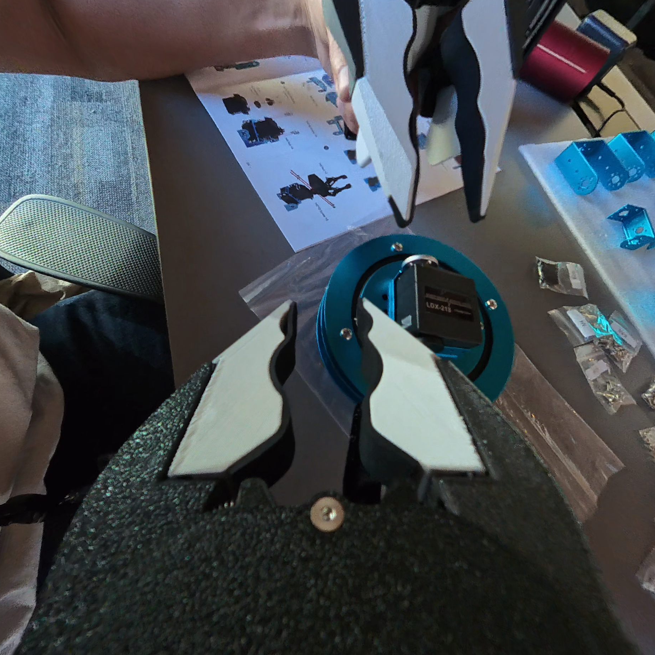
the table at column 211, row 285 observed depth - 23 centimeters
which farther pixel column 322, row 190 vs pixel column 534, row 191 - Pixel column 534, row 191
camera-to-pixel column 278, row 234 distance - 26 centimeters
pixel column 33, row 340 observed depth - 28 centimeters
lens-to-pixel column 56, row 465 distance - 28 centimeters
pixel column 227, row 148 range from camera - 28 centimeters
